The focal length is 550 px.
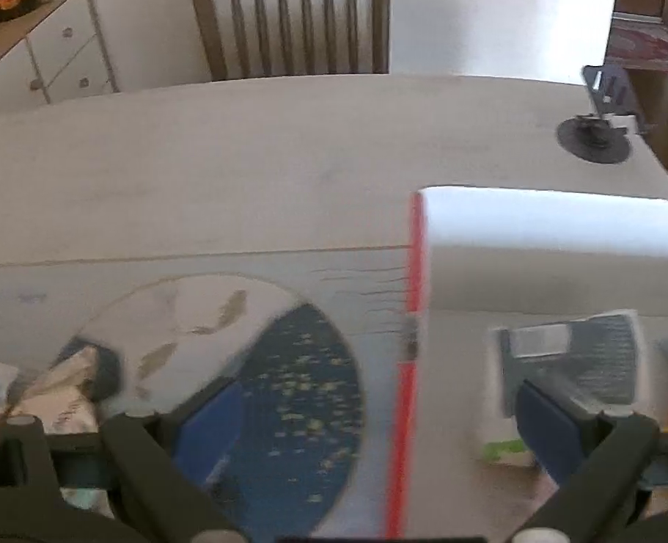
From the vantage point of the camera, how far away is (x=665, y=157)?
5.608 feet

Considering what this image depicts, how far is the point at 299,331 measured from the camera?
15.61 inches

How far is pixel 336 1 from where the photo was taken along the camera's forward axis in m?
1.16

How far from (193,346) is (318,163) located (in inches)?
8.97

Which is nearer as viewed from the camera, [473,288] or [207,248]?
[473,288]

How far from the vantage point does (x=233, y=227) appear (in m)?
0.48

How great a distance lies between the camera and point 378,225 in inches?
18.26

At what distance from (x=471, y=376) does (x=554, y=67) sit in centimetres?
119.6

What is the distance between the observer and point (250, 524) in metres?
0.30

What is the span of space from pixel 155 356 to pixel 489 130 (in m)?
0.40

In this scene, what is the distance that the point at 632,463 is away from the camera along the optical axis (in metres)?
0.07

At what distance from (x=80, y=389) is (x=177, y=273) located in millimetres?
137

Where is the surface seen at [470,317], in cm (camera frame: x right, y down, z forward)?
(9.8, 3.3, 38.6)

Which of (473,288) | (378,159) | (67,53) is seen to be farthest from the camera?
(67,53)

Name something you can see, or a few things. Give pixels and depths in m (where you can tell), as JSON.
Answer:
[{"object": "worktop", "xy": [218, 169], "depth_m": 0.537}, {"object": "grey-and-white packet", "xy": [569, 353], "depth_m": 0.286}, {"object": "wooden chair", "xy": [290, 7], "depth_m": 1.184}, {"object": "round blue-and-pale placemat", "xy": [276, 359], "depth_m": 0.381}, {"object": "black round fitting", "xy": [595, 139]}]

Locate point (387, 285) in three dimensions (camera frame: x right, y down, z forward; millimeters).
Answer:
(41, 11, 418)

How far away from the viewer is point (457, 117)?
22.33 inches

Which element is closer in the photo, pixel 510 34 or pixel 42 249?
pixel 42 249
